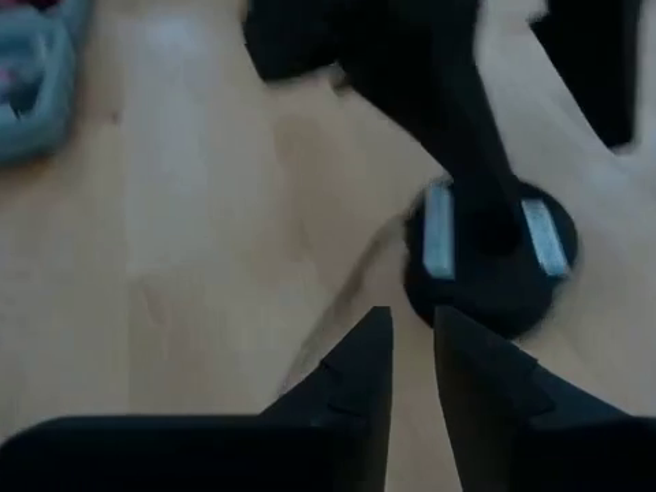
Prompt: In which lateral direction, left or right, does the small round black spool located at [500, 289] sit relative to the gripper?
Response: Right.

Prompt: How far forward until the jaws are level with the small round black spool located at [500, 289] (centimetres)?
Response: Roughly 5.1 centimetres.

